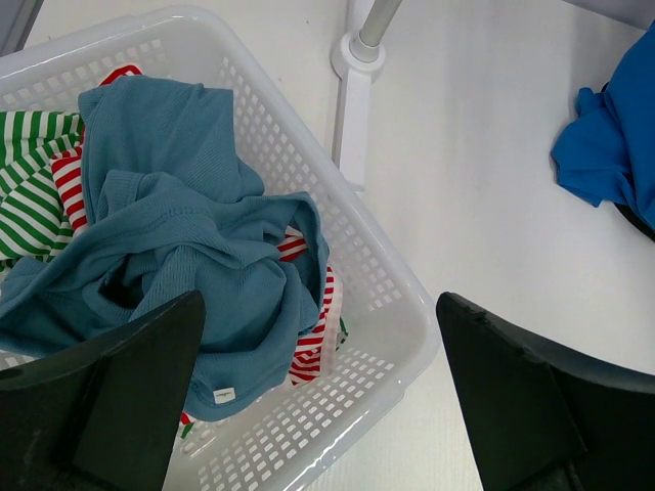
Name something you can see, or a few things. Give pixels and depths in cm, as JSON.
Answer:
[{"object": "basket", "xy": [403, 308], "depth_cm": 31.3}]

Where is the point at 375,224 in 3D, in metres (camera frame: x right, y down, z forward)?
(0.036, -0.019, 0.312)

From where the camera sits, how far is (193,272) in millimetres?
210

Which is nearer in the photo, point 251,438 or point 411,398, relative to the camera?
point 251,438

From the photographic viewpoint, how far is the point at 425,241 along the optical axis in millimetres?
436

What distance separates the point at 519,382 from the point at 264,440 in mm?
258

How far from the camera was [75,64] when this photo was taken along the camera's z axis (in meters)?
0.291

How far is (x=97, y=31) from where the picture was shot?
0.966 ft

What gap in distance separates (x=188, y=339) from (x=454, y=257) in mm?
361

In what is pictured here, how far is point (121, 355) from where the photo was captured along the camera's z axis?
0.087 metres

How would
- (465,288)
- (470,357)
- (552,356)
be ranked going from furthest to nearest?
(465,288) → (470,357) → (552,356)

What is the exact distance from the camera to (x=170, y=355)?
0.115 m

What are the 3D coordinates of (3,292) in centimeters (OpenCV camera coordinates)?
(-19.7, 2.6, 23.9)

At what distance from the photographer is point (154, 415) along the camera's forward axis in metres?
0.104

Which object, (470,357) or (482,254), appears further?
(482,254)

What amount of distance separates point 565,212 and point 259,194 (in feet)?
1.318

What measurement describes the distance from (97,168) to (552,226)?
0.481m

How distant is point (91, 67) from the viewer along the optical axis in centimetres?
30.0
